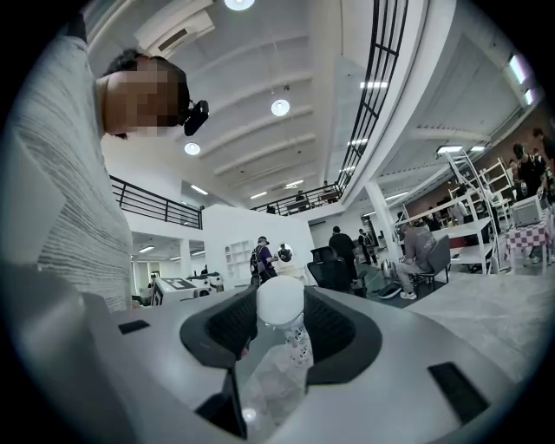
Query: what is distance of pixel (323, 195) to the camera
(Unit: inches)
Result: 217.0 inches
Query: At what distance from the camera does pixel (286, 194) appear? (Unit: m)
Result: 8.528 metres
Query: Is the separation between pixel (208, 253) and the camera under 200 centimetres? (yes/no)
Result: No
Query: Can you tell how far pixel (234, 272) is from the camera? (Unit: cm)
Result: 392.3 centimetres
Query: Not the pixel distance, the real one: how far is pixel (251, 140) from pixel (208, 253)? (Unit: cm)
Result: 493.8 centimetres
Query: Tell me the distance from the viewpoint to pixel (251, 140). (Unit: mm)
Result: 5032 millimetres
